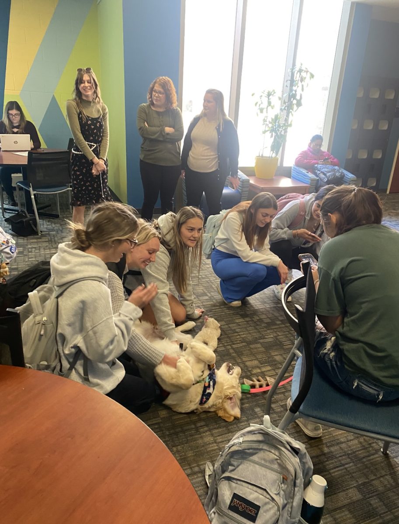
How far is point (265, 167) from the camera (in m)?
4.91
